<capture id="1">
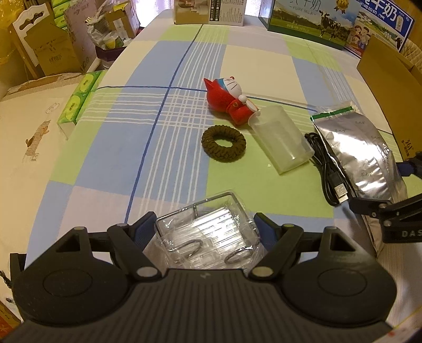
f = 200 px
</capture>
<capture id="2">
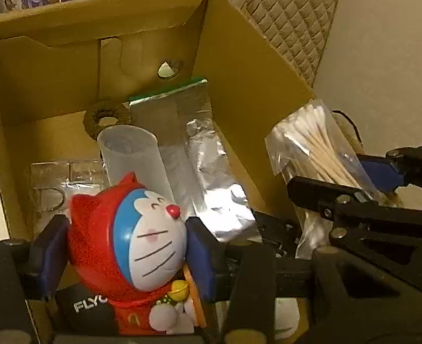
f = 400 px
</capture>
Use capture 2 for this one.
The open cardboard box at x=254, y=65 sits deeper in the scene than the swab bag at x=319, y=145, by 101 millimetres.
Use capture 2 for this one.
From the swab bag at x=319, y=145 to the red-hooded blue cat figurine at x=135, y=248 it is 142 millimetres.
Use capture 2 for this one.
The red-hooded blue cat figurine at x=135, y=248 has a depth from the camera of 126 millimetres.
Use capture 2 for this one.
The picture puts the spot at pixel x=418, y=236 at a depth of 158 millimetres.
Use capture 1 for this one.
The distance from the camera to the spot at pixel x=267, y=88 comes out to 288 millimetres.
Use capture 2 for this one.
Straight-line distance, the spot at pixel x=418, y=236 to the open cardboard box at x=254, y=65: 218 millimetres.
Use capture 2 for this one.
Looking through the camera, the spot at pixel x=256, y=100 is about 346 millimetres away.
